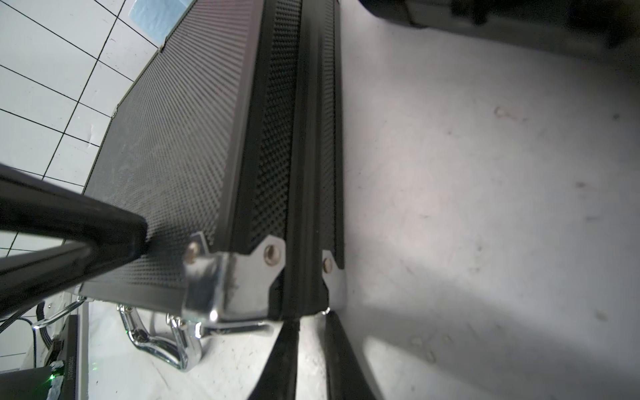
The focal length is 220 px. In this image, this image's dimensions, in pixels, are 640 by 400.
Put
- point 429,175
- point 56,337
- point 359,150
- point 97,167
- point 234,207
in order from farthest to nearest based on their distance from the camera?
point 56,337, point 97,167, point 359,150, point 429,175, point 234,207

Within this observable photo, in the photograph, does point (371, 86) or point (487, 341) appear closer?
point (487, 341)

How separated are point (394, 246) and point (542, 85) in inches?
2.83

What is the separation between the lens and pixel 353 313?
0.313 ft

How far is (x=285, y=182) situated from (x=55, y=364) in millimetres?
408

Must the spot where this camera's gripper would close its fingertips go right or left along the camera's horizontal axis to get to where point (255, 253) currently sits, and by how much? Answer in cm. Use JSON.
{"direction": "left", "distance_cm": 1.9}

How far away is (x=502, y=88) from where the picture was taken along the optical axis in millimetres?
83

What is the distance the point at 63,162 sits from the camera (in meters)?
0.442

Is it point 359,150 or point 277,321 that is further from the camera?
point 359,150

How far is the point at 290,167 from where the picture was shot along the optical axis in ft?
0.285

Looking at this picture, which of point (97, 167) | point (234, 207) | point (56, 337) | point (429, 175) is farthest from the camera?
point (56, 337)

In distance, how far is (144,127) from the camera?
0.159 m

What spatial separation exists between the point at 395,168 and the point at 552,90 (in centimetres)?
5.4

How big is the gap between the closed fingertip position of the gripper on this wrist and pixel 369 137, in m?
0.088

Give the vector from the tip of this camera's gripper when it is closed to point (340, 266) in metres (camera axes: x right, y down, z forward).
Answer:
(0.011, -0.024, 0.005)

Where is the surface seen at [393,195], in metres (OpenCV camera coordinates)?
(0.035, -0.003, 0.098)

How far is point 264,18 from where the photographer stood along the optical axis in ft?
0.302

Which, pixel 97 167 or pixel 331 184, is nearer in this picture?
pixel 331 184

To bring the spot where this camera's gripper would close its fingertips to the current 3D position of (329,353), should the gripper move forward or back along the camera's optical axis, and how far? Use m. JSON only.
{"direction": "back", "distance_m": 0.019}

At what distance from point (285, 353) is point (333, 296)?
0.028m

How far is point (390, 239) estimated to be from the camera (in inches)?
3.72

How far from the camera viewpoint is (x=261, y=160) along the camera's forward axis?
79 millimetres

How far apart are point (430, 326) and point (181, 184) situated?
0.108 meters

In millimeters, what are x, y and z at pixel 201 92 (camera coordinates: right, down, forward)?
(-54, -49, 107)

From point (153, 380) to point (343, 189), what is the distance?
7.75 inches

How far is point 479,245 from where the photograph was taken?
75 millimetres

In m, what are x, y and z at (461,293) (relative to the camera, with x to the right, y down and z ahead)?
(0.049, 0.028, 0.075)
